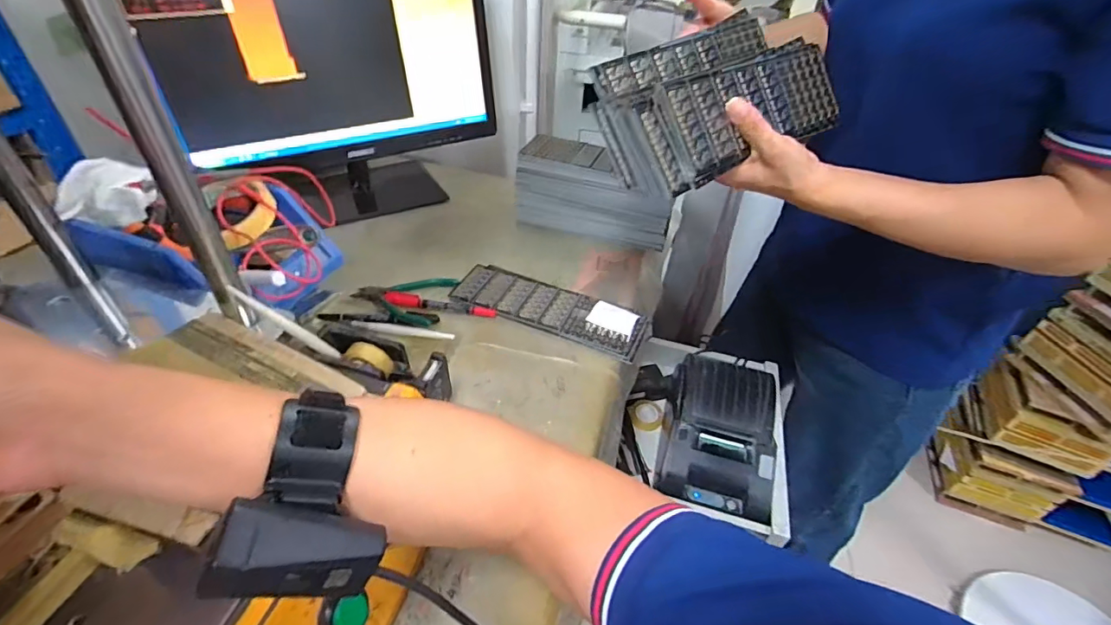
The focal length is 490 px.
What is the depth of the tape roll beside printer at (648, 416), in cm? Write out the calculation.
Edges: (628, 413), (663, 413)
Real size ≈ 5.4 cm
Apparent size = 663 − 628 = 35 px
Depth = focal length × real size / apparent size = 490 × 5.4 / 35 = 75.6 cm
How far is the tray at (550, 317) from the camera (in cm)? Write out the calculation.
Edges: (463, 277), (644, 341)
Real size ≈ 23.7 cm
Apparent size = √((644 − 463)² + (341 − 277)²) = 192 px
Depth = focal length × real size / apparent size = 490 × 23.7 / 192 = 60.5 cm
